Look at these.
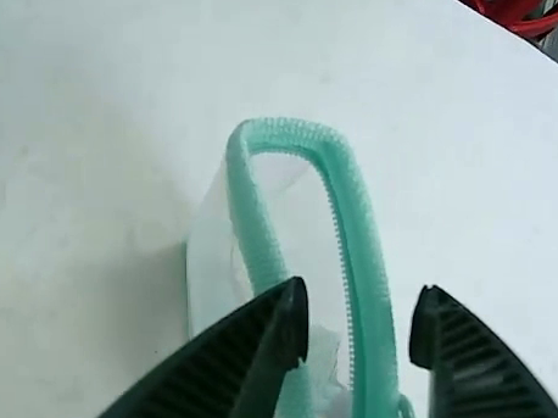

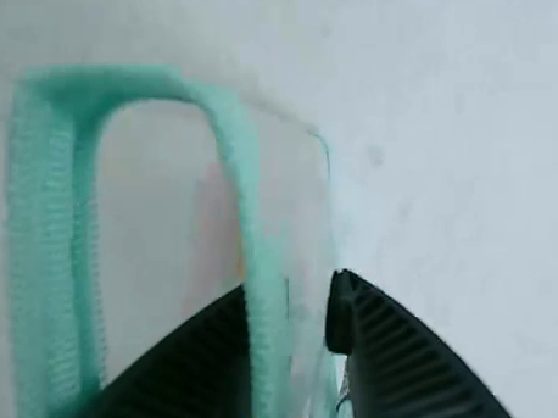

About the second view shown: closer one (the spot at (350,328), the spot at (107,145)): The spot at (350,328)
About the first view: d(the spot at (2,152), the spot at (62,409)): 0.132m
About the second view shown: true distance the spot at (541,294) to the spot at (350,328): 0.219m
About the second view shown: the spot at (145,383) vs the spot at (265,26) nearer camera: The spot at (145,383)
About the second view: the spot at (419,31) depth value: 0.286m
